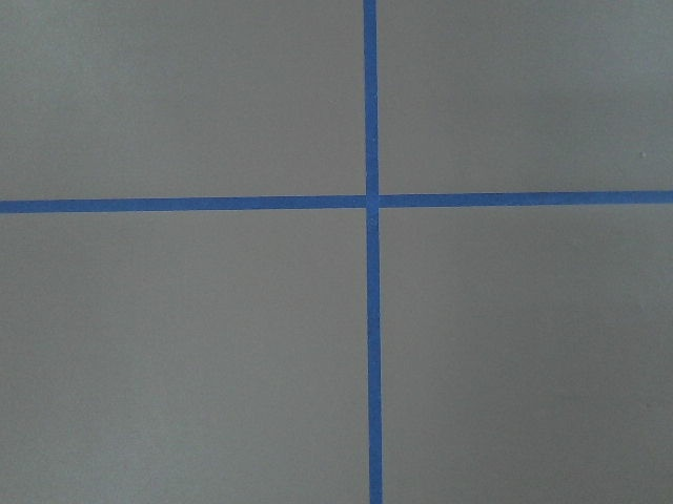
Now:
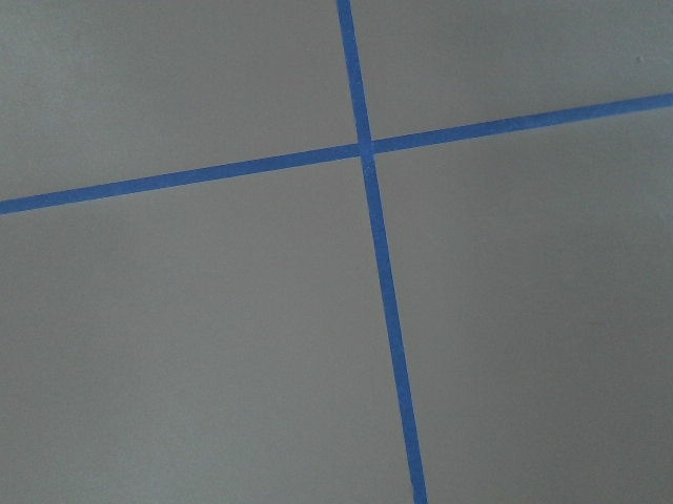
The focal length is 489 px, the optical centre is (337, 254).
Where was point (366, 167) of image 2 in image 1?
[370, 219]
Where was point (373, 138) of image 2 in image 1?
[381, 192]
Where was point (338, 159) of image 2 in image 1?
[344, 207]
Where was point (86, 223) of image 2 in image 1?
[100, 232]
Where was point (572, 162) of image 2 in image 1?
[564, 242]
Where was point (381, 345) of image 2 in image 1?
[359, 389]
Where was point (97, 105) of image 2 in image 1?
[126, 124]
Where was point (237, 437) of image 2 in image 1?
[212, 454]
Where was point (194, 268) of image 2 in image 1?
[194, 290]
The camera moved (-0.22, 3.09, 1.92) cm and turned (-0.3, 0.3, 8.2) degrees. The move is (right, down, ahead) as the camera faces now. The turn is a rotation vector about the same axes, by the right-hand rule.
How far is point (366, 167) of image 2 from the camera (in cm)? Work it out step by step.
Same point in image 1: (370, 219)
Lens distortion: small
Without the rotation = (370, 219) rotated by (0.3, -0.3, -8.2) degrees = (362, 212)
Shift in y = 212 - 167 = 45 px
Pixels from centre = 212 - 254 = -42 px
Depth = (focal length * move down - pixels from centre * move ahead) / shift = (489 * 3.09 - (-42) * 1.92) / 45 = (1511.01 - (-80.64)) / 45 = 1591.65 / 45 = 35.4 cm
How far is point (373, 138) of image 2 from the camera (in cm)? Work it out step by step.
Same point in image 1: (381, 192)
Lens distortion: small
Without the rotation = (381, 192) rotated by (0.3, -0.3, -8.2) degrees = (369, 184)
Shift in y = 184 - 138 = 46 px
Pixels from centre = 184 - 254 = -70 px
Depth = (focal length * move down - pixels from centre * move ahead) / shift = (489 * 3.09 - (-70) * 1.92) / 46 = (1511.01 - (-134.4)) / 46 = 1645.41 / 46 = 35.8 cm
